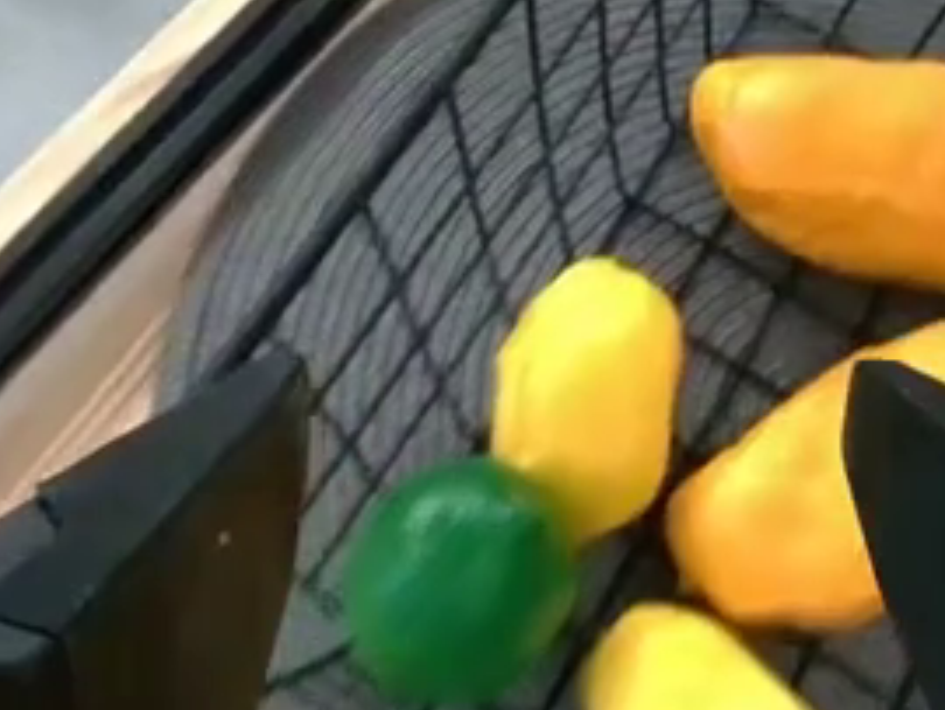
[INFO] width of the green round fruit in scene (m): 0.052
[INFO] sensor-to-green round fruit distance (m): 0.238
